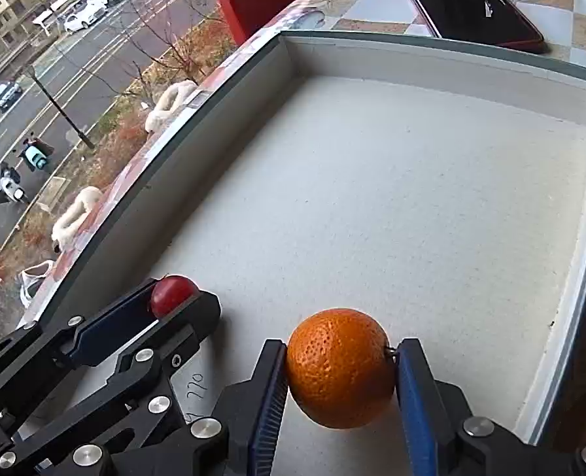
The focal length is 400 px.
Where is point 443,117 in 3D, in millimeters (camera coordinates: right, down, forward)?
(80, -66, 200)

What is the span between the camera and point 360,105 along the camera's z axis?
0.226 m

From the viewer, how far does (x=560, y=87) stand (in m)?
0.160

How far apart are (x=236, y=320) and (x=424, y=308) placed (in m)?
0.080

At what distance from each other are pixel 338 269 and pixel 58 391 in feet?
0.537

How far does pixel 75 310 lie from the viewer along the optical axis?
0.640ft

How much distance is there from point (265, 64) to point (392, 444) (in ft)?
0.761

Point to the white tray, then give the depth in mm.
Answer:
(578, 92), 153 mm

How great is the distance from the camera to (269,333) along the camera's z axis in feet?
0.535

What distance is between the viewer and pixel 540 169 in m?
0.162

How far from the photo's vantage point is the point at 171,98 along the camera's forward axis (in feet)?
2.903

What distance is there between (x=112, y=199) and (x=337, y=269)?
176 millimetres

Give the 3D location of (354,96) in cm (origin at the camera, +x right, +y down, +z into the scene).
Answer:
(3.6, -8.7, 23.3)

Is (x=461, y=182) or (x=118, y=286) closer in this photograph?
(x=461, y=182)

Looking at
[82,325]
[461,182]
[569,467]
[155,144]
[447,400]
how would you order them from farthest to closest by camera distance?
[155,144]
[461,182]
[82,325]
[447,400]
[569,467]

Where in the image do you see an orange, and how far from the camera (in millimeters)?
(341, 366), 104 millimeters

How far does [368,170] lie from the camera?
0.195 metres

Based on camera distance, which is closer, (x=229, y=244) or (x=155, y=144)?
(x=229, y=244)

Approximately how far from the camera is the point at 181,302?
16.5cm
